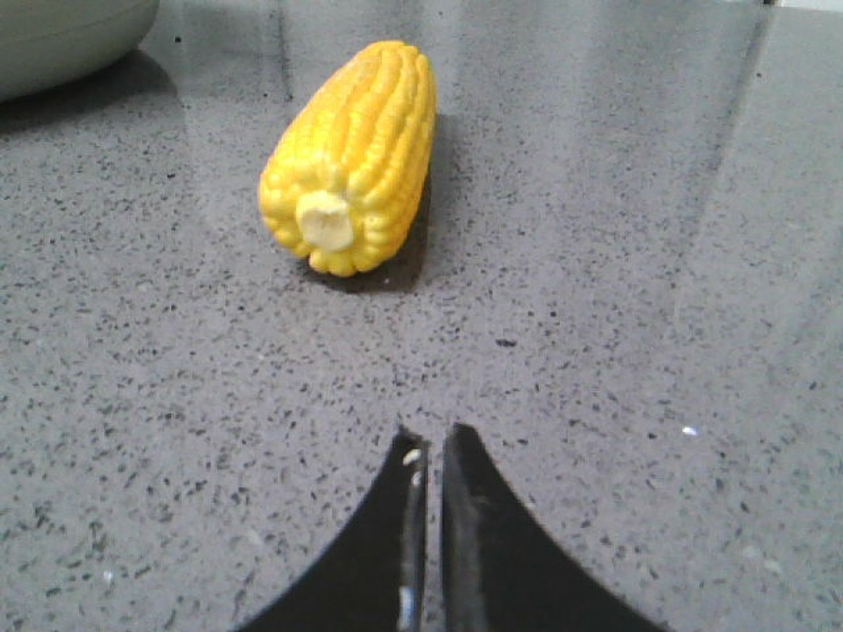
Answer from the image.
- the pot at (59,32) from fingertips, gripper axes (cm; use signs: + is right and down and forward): -16.8, -8.2, 23.0
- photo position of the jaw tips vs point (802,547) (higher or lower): higher
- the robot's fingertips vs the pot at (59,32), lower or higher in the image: lower
